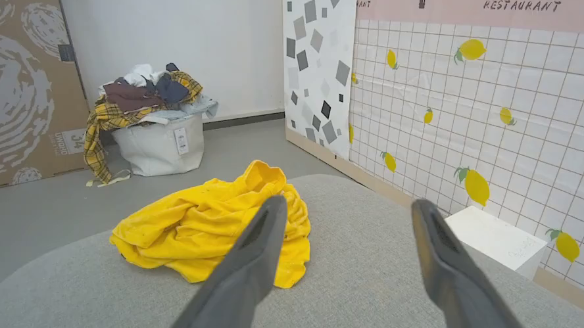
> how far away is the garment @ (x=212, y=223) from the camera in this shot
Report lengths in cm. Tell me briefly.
36.8 cm, roughly.
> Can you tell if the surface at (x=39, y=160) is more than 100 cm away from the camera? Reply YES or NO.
YES
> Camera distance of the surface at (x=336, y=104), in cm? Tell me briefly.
Around 134.8 cm.
